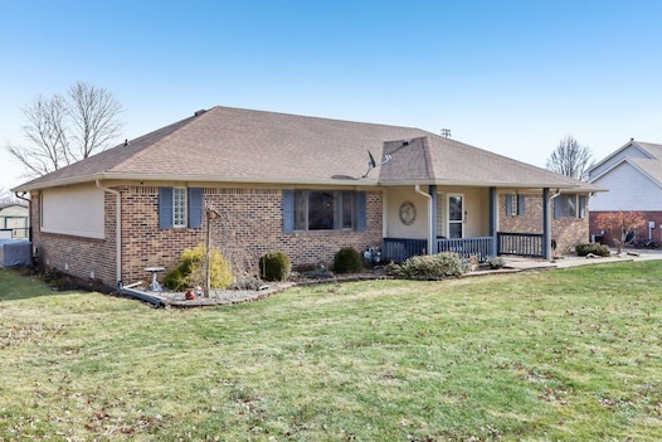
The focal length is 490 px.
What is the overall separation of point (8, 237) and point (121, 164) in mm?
20188

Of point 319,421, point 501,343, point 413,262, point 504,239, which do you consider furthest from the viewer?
point 504,239

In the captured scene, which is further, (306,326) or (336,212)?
(336,212)

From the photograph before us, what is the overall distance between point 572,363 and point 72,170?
15.4 meters

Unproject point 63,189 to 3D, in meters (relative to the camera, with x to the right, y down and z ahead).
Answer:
(-8.67, -1.02, 15.50)

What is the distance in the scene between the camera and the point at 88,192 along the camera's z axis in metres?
13.6

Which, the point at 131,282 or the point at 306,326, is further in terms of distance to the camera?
the point at 131,282

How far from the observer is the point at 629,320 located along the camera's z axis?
916 cm

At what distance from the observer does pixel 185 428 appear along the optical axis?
449 cm

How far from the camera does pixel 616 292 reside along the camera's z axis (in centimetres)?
1214

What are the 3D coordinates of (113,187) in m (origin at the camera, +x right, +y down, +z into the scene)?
(-5.35, -0.84, 11.84)

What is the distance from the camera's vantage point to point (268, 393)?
211 inches

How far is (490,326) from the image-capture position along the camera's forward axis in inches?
336

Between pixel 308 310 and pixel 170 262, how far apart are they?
15.0 feet

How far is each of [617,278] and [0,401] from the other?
48.7 ft

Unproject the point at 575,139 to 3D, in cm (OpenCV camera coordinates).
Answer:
(3234, -1087, 6629)

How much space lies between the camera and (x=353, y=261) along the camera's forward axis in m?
14.9

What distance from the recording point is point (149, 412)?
4836 millimetres

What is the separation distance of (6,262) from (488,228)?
684 inches

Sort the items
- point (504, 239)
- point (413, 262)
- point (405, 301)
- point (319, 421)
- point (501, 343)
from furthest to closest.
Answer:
point (504, 239), point (413, 262), point (405, 301), point (501, 343), point (319, 421)

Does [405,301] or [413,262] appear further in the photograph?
[413,262]

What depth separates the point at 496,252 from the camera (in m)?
16.8

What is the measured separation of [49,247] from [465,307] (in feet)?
45.2
